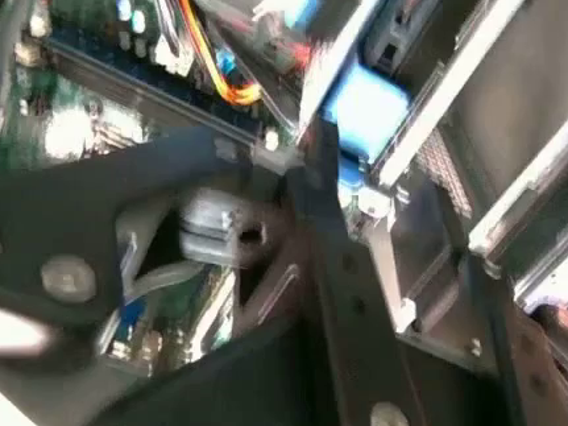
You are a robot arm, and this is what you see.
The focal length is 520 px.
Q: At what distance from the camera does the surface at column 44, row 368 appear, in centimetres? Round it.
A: It's about 7 cm away.
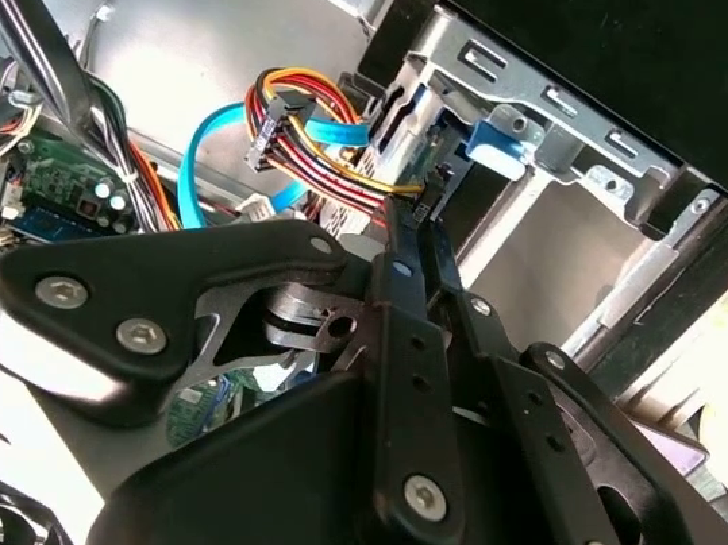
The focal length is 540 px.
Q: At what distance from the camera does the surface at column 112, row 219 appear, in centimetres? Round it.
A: It's about 30 cm away.
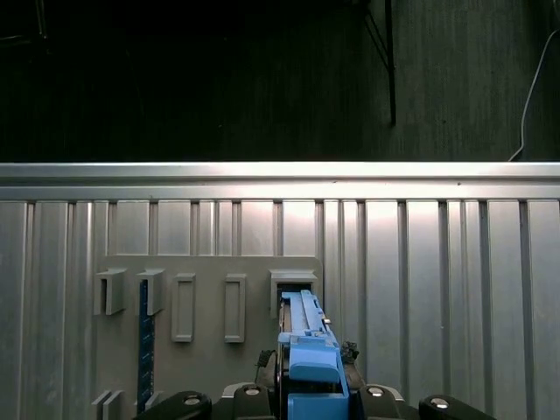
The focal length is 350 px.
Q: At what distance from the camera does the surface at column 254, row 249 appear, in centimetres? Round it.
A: It's about 33 cm away.
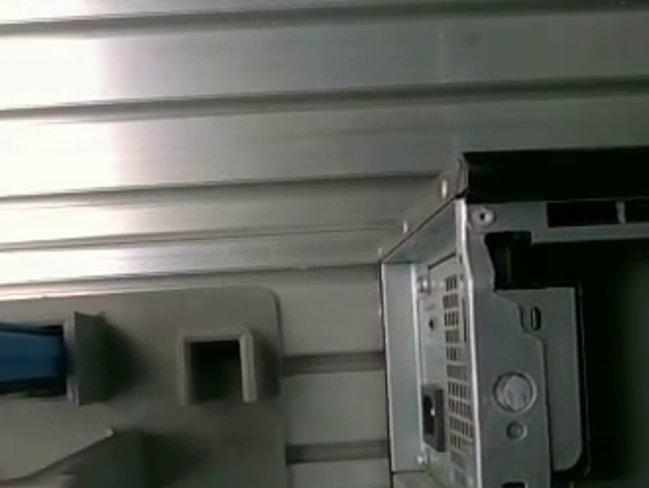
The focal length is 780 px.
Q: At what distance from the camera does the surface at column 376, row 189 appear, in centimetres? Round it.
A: It's about 35 cm away.
